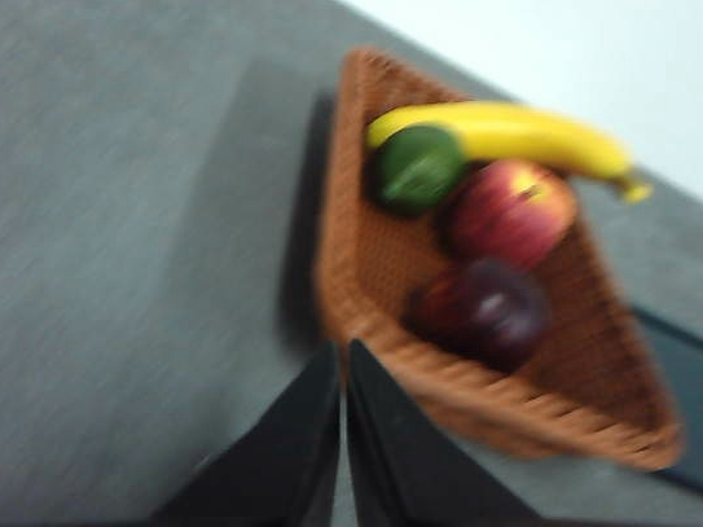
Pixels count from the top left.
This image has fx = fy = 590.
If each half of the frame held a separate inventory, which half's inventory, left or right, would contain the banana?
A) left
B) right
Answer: B) right
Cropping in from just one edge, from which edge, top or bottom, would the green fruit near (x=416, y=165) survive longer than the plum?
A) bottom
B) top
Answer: A) bottom
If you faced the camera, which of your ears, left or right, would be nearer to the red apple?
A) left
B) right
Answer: A) left
